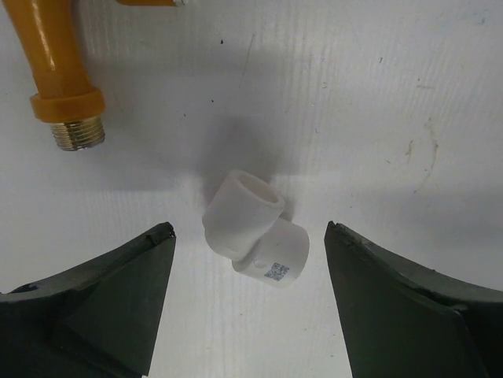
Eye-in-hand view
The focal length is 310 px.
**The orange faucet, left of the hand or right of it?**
left

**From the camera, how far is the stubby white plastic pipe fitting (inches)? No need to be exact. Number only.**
6

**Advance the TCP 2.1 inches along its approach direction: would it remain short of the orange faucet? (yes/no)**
No

